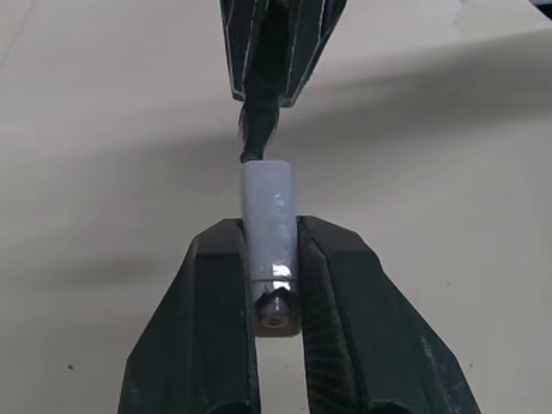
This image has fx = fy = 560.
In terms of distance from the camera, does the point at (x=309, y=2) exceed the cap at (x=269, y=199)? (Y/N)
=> Y
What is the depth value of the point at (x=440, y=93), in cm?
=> 32.6cm
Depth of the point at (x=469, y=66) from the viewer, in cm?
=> 34.5cm
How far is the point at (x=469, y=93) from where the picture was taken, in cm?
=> 32.4cm
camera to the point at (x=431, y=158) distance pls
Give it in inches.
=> 11.1in
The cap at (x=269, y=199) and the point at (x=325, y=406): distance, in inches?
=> 1.5in
